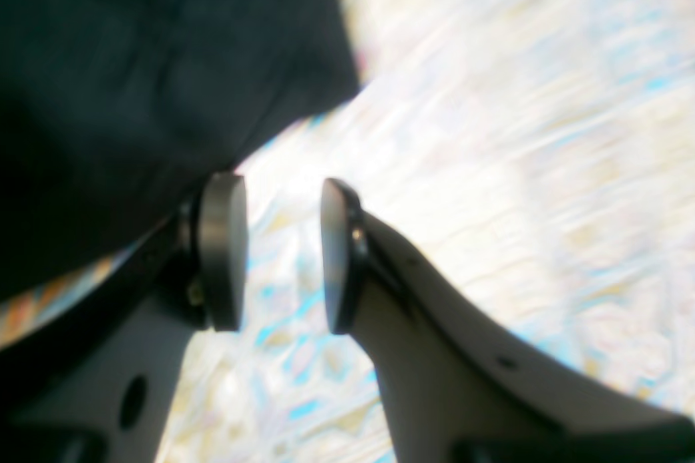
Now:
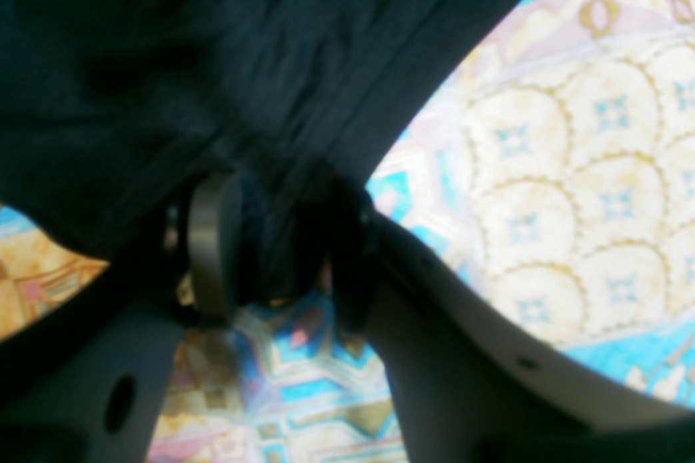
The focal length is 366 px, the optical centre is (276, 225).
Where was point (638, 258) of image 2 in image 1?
[491, 282]
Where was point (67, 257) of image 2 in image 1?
hidden
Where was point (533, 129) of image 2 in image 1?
[423, 211]
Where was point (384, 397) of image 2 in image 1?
[361, 402]
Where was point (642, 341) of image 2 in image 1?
hidden
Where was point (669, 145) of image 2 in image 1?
[493, 215]
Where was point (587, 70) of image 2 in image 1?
[445, 177]
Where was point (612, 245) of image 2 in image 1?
[476, 275]
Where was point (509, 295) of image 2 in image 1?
hidden
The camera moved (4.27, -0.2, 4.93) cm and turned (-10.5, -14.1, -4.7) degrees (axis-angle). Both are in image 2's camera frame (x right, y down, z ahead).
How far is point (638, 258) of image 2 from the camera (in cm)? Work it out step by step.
In image 1: (491, 282)
Lens distortion: small
Corrected for the turn = (491, 282) rotated by (10.5, 14.1, 4.7) degrees = (626, 244)
Shift in y = 244 - 258 = -14 px
Pixels from centre = 244 - 225 = 19 px
Depth = (focal length * move down - pixels from centre * move ahead) / shift = (366 * (-0.2) - 19 * 4.93) / (-14) = (-73.2 - 93.67) / (-14) = -166.87 / (-14) = 11.9 cm
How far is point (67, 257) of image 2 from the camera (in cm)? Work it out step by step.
In image 1: hidden, so can't triangulate
Depth: about 12.8 cm
